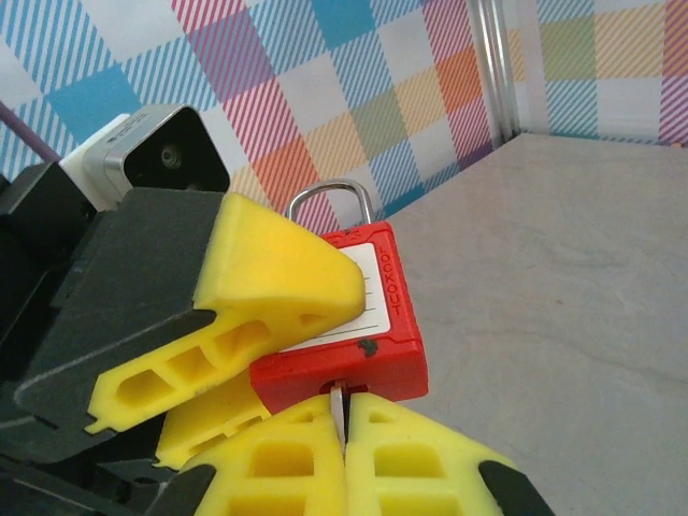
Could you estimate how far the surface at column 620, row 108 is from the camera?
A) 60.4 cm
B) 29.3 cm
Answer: A
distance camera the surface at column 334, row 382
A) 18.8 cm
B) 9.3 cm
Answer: B
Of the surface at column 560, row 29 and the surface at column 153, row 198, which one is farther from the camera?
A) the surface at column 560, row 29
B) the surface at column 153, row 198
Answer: A
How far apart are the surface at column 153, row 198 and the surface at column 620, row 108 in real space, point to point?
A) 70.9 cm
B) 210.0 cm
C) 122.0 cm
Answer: A
